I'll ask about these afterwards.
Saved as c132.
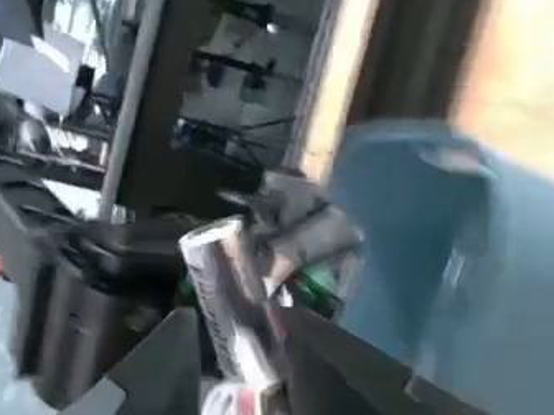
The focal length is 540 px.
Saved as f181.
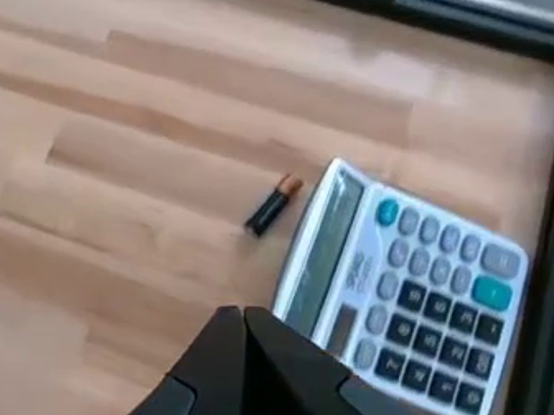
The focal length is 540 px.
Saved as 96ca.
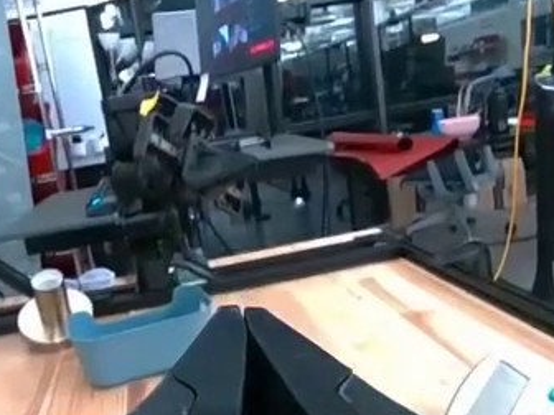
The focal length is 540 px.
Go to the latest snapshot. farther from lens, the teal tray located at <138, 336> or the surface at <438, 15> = the surface at <438, 15>
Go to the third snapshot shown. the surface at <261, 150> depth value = 126.5 cm
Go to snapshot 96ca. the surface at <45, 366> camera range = 58.8 cm
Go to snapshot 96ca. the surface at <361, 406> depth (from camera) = 6.7 cm
